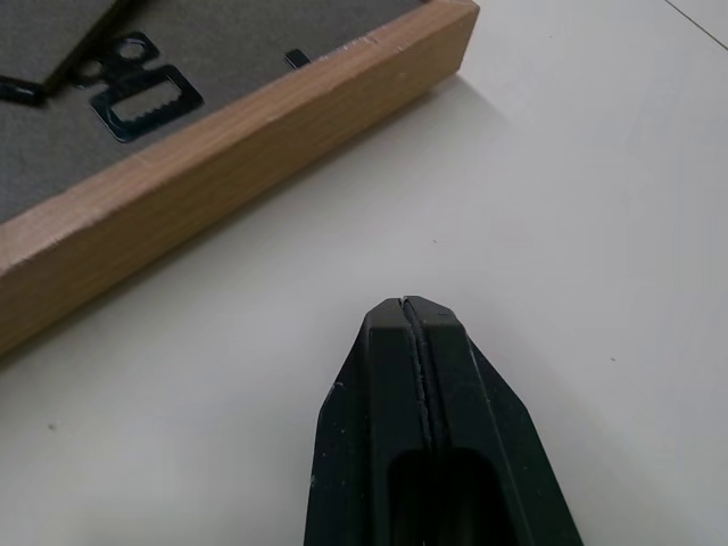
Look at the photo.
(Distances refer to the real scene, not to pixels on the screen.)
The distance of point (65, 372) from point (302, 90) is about 0.088 meters.
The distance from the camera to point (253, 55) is 0.131 meters.
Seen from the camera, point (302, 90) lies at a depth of 0.113 meters.
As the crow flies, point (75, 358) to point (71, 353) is 0.002 meters.
